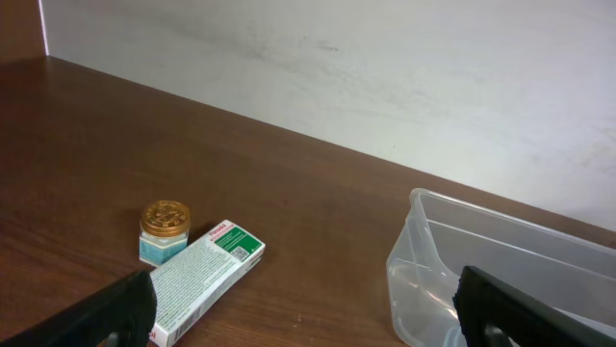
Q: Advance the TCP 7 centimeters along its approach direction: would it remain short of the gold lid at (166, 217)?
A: yes
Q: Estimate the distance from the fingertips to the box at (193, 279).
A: 185 millimeters
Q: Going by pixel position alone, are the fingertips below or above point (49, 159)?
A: below
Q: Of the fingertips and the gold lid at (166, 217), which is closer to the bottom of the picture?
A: the fingertips
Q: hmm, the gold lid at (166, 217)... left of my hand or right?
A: left
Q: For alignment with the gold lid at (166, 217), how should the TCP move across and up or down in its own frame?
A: left: 122 millimeters, then down: 78 millimeters
